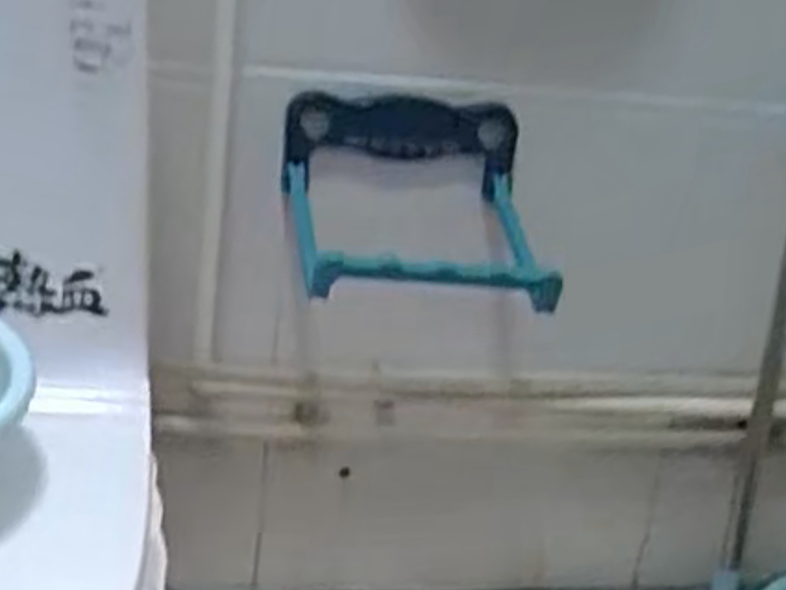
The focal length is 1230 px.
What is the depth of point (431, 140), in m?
1.020
